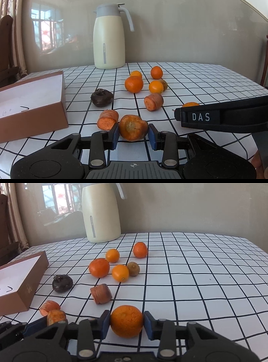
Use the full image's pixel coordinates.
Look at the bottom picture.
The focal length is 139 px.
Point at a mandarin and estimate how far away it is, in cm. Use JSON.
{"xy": [126, 320], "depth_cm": 12.4}
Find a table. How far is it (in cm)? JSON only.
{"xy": [204, 285], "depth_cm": 21.8}
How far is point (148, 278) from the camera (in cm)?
25.5
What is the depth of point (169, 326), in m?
0.084
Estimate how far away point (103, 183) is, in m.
0.367
